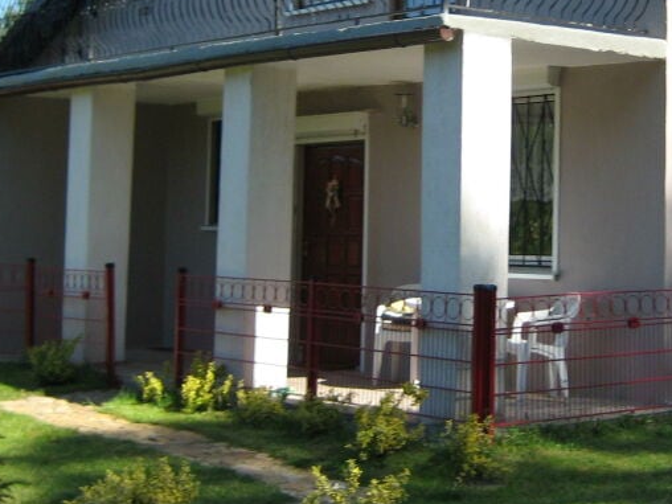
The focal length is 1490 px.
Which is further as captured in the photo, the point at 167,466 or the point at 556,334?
the point at 556,334

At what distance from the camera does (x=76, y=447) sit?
10361 mm

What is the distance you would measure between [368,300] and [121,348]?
248cm

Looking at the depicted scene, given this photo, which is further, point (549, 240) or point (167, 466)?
point (549, 240)

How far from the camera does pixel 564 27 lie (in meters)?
10.4

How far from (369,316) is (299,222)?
10.0ft

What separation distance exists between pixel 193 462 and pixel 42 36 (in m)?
8.50

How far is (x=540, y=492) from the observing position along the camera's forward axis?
856cm

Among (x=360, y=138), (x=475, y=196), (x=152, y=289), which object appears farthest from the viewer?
(x=152, y=289)

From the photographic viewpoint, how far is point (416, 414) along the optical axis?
1020 centimetres

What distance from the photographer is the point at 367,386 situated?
1217 cm

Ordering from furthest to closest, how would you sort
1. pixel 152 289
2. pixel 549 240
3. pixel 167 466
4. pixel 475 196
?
pixel 152 289 → pixel 549 240 → pixel 475 196 → pixel 167 466

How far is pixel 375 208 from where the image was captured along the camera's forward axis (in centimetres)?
1391

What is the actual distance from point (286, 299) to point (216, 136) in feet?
15.7

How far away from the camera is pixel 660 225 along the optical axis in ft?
35.5

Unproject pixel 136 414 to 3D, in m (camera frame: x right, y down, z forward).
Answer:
(-1.50, 1.22, 11.71)

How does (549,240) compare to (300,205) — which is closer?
(549,240)

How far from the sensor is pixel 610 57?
35.9ft

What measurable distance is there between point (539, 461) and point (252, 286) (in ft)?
11.4

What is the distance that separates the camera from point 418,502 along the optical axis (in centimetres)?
853

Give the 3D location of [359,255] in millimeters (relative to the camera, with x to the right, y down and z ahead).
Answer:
(221, 35, 14202)

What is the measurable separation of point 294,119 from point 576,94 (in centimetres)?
244

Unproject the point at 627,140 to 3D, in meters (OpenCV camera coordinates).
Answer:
(2.21, -0.84, 11.16)
